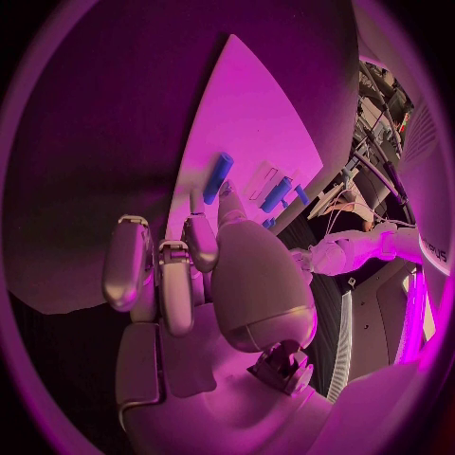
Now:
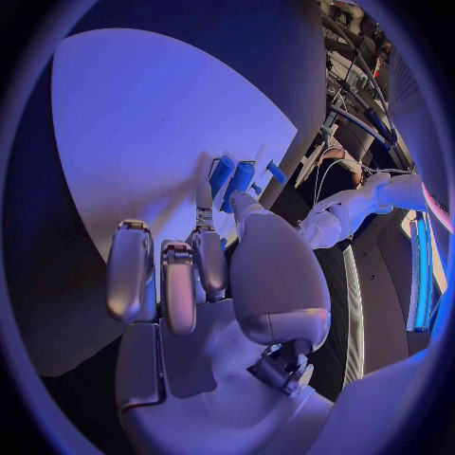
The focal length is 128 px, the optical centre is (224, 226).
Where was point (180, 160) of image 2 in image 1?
[253, 158]
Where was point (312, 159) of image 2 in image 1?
[328, 196]
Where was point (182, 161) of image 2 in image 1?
[253, 159]
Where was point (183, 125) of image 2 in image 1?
[264, 136]
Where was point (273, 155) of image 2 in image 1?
[301, 180]
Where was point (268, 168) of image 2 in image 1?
[296, 189]
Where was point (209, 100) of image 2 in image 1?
[281, 127]
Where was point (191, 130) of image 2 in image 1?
[266, 141]
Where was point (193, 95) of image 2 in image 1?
[275, 121]
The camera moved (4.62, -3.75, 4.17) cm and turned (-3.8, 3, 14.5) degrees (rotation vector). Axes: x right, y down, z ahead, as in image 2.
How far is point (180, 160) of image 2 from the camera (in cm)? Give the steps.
In image 1: (253, 158)
Lens distortion: too large to triangulate
Depth by eye ≈ 10.0 cm
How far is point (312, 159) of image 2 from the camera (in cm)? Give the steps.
In image 1: (328, 196)
Lens distortion: too large to triangulate
Depth by eye ≈ 133.2 cm
